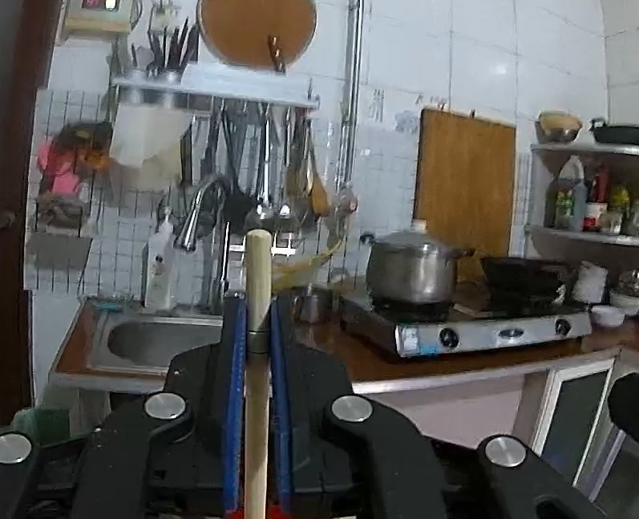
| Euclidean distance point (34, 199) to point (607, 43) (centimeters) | 247 |
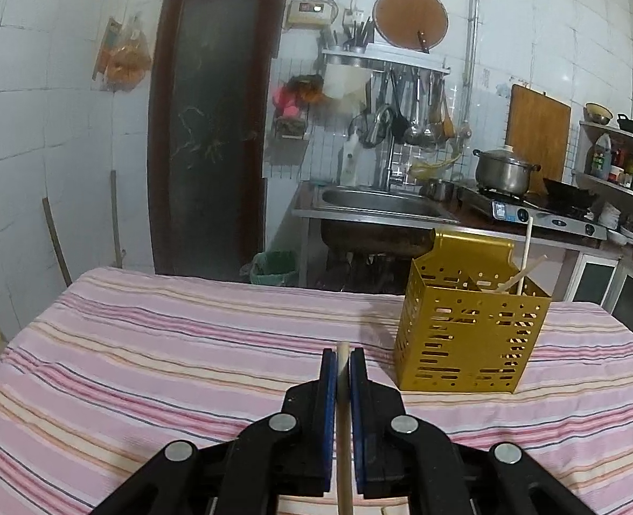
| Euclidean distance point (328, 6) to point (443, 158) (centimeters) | 93 |
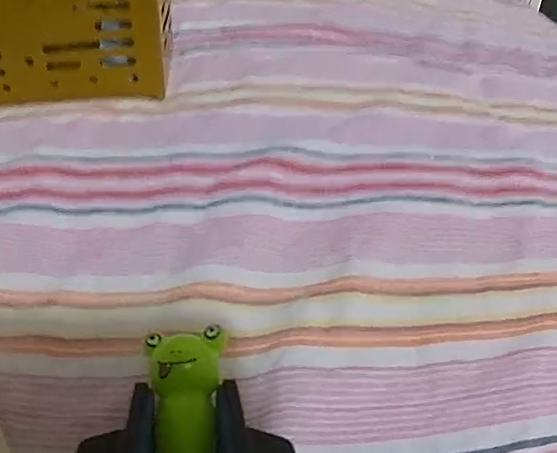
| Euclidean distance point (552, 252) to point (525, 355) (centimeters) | 6 |
